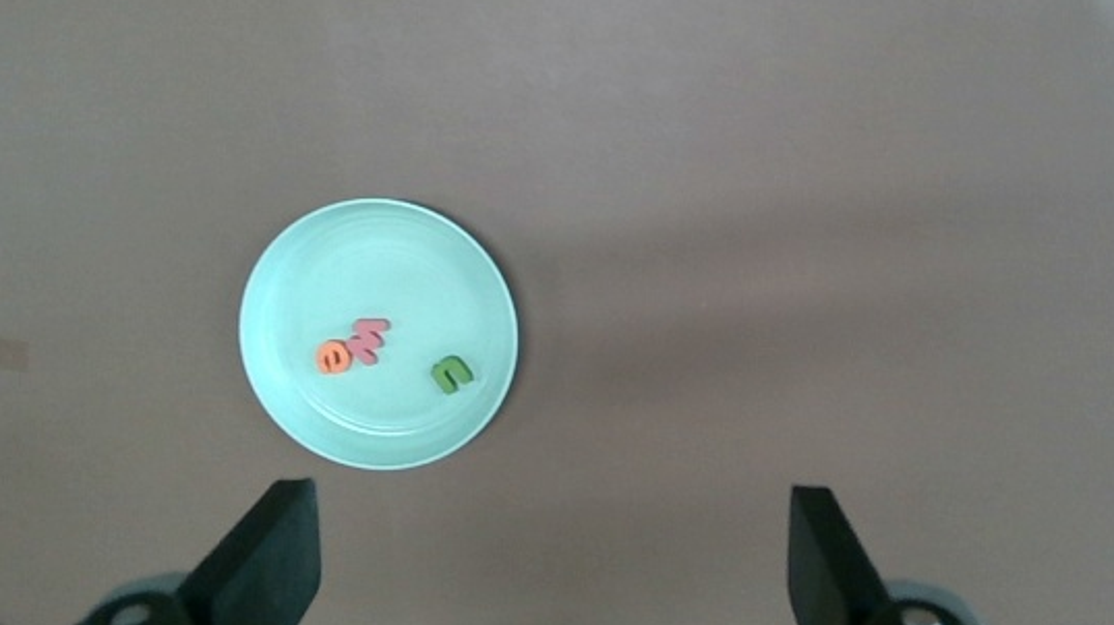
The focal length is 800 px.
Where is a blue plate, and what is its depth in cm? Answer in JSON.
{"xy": [390, 259], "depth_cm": 58.1}
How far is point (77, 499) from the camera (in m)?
0.614
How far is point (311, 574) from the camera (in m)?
0.146
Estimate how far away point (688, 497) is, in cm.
59.8
